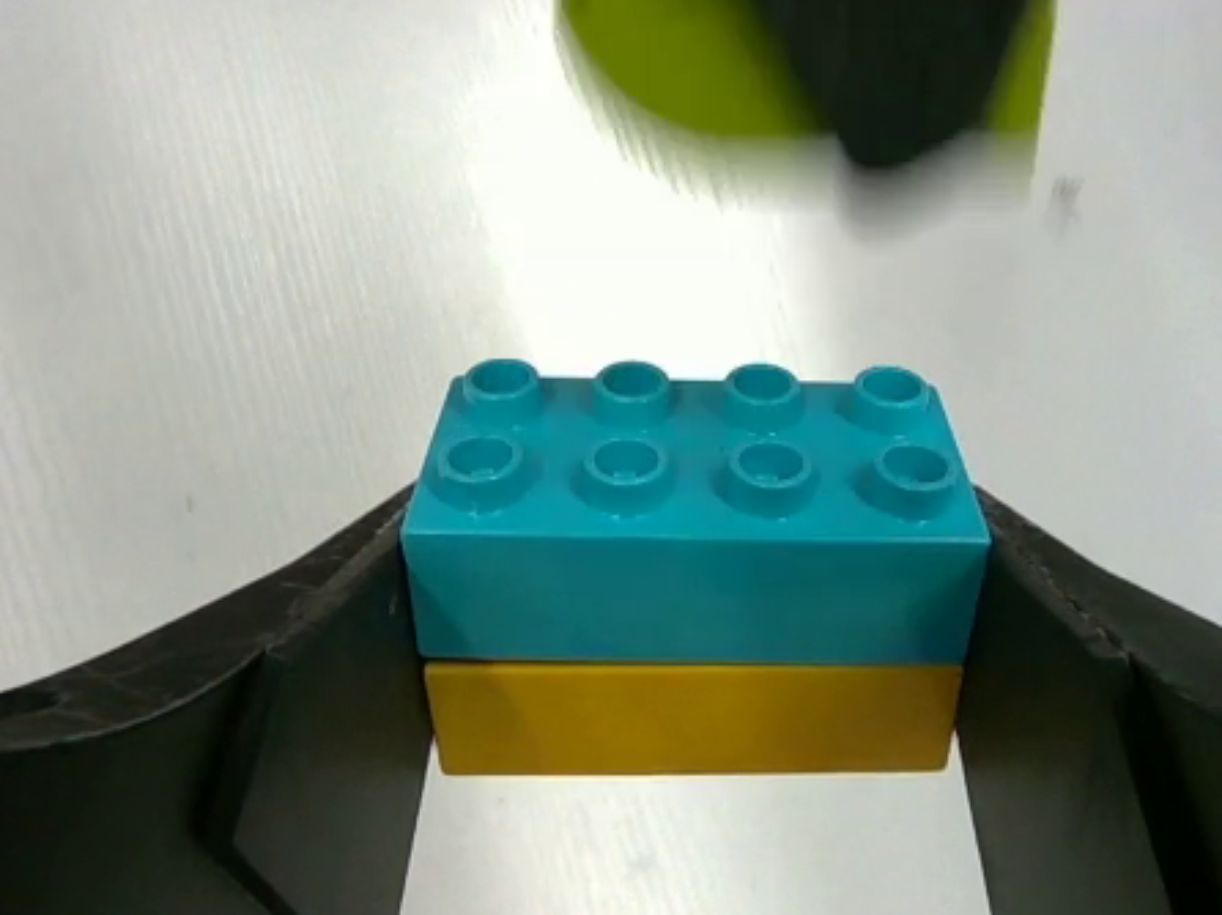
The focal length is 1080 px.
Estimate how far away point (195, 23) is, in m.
0.332
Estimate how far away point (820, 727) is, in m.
0.129
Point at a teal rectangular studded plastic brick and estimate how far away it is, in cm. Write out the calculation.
Position in the image: (760, 516)
Edge pixels: (409, 508), (979, 517)
Span in the image = sqrt((979 - 409)**2 + (517 - 508)**2) = 570 px
Physical span ~ 6.4 cm
Distance = focal length * physical span / span in the image = 1080 * 6.4 / 570 = 12.1 cm
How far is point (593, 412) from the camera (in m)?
0.132
